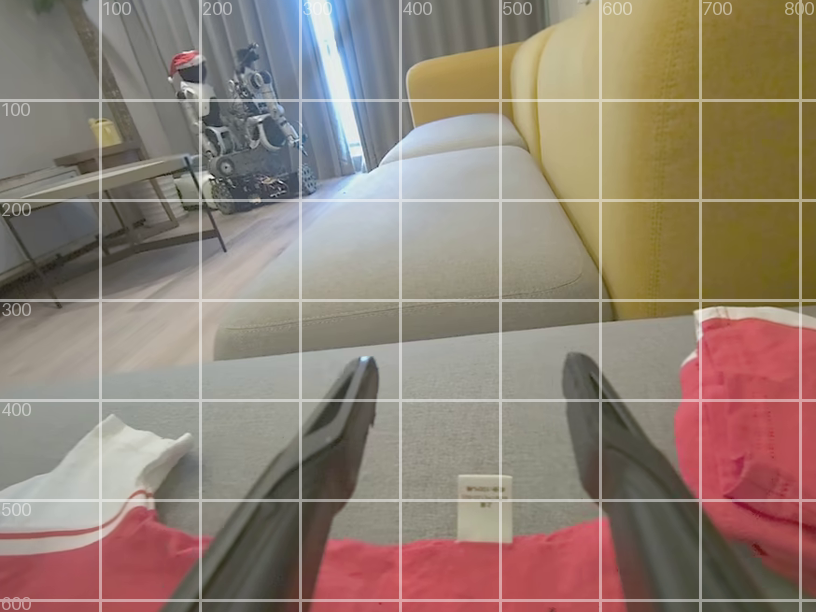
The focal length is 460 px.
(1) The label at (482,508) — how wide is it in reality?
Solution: 2.8cm
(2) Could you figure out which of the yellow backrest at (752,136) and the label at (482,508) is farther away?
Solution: The yellow backrest
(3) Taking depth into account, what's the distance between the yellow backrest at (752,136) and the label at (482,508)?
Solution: 42.7cm
